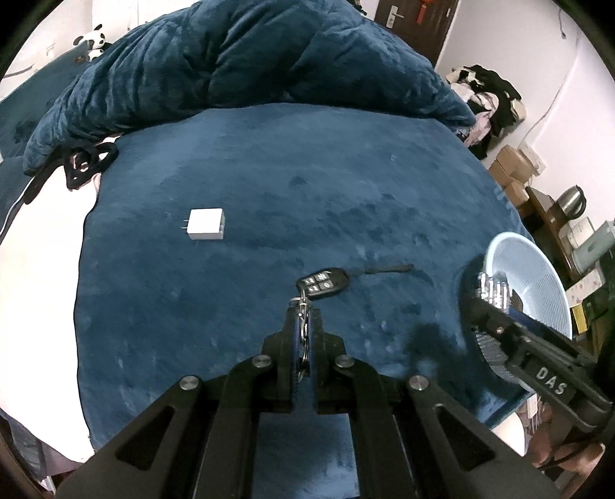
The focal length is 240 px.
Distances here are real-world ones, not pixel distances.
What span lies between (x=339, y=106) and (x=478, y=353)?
2.270 feet

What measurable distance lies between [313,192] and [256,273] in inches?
6.67

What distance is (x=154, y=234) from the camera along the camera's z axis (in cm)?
30.5

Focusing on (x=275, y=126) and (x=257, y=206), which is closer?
(x=257, y=206)

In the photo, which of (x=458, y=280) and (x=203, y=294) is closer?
(x=203, y=294)

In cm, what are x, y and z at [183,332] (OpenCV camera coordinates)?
(-14.1, 8.8, 23.7)

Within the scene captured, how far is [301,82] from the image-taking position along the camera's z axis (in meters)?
0.515

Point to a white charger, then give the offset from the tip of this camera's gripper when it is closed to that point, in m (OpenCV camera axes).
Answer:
(206, 229), offset (-0.131, -0.071, 0.162)

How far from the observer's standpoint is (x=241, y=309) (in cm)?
26.3

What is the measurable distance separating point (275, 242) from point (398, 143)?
430 mm

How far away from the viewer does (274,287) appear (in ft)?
0.927

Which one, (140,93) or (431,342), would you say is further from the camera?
(140,93)

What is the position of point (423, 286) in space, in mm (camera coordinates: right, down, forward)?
(160, 42, 297)

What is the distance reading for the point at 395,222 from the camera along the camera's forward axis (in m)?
0.358

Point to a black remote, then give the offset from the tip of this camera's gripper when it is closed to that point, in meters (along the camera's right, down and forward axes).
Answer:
(321, 283), offset (0.019, -0.003, 0.149)

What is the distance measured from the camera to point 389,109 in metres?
0.606

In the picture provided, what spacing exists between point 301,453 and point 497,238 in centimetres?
37.5

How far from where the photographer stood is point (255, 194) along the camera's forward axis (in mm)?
365

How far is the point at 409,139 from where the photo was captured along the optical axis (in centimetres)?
54.0

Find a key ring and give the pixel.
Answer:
(303, 307)
